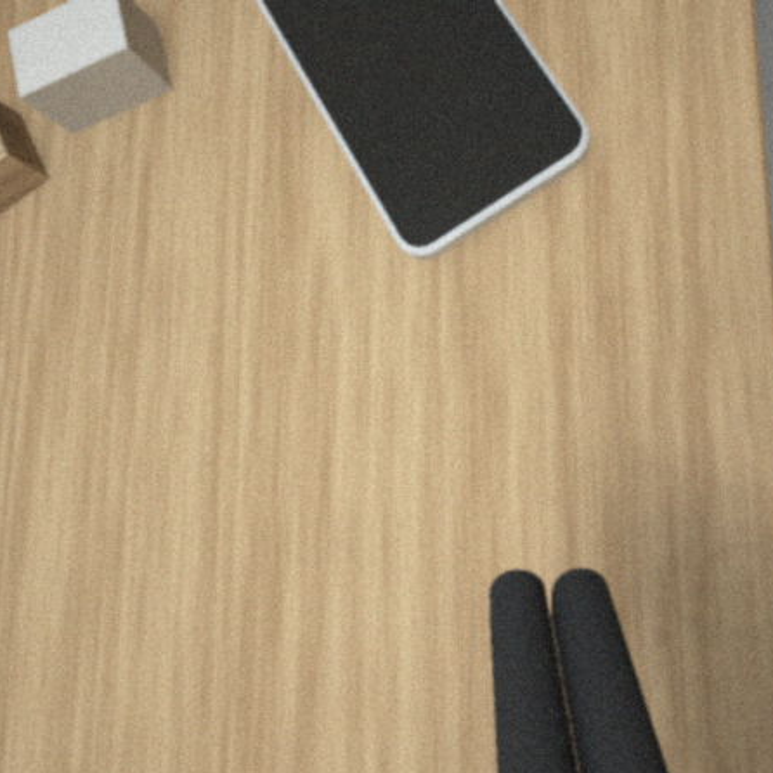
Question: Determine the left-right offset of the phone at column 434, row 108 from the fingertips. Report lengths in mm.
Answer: left 22 millimetres

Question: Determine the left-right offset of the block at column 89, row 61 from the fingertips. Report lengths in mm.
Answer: left 148 millimetres

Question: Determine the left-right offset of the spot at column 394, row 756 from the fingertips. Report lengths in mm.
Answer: left 34 millimetres

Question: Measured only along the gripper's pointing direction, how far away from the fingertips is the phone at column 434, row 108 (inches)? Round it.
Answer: 7 inches

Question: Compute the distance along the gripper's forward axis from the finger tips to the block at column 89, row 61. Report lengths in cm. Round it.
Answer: 20 centimetres

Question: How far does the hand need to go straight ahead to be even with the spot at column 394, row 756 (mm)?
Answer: 85 millimetres

